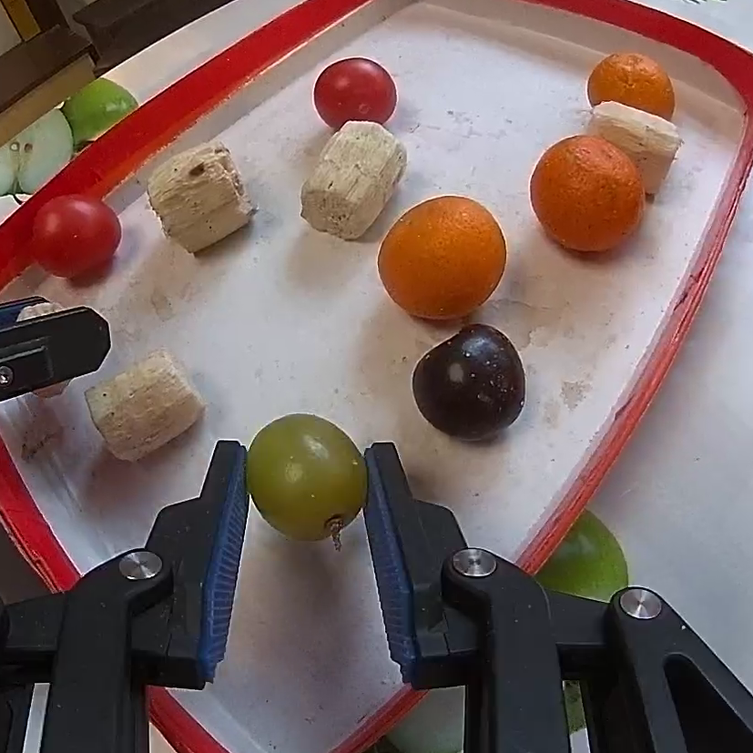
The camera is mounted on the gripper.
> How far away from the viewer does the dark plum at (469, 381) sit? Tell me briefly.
Maybe 12.5 centimeters.
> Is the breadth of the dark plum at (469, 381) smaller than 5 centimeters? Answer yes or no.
yes
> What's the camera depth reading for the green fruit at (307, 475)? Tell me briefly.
Roughly 10.6 centimeters.
